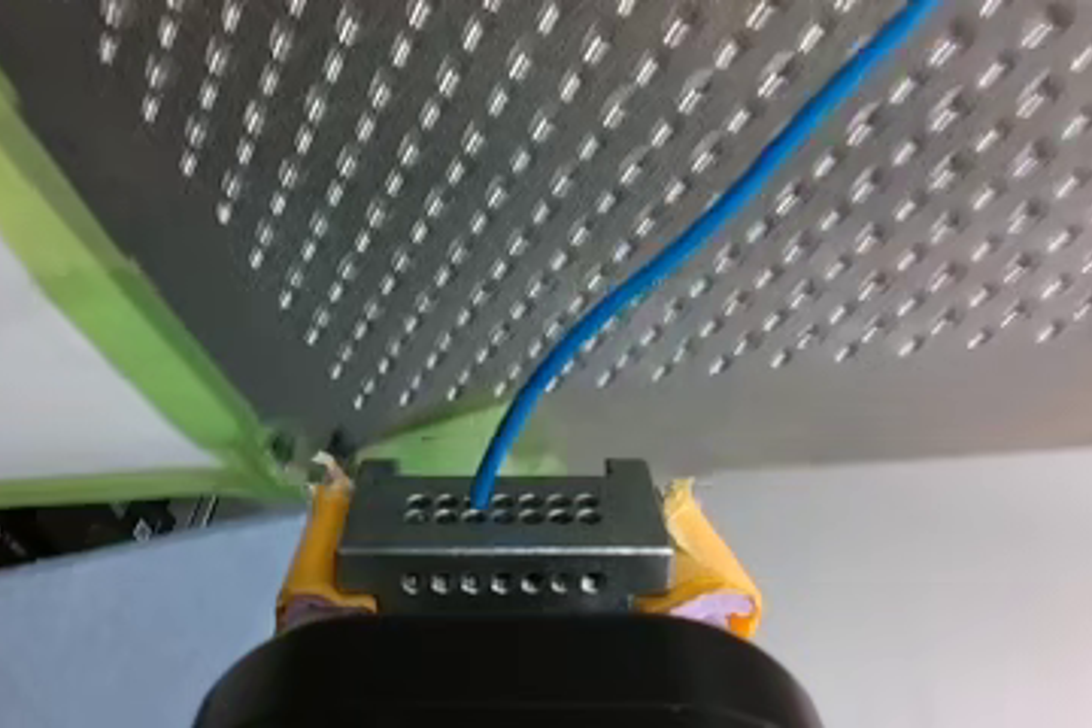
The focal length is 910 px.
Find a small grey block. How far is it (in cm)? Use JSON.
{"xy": [508, 526], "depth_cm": 11.9}
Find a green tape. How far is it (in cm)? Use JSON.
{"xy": [116, 274], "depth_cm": 32.6}
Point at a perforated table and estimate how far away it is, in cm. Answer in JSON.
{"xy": [341, 183], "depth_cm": 28.0}
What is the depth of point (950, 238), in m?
0.264
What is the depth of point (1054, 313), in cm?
28.1
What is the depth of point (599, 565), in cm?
11.5
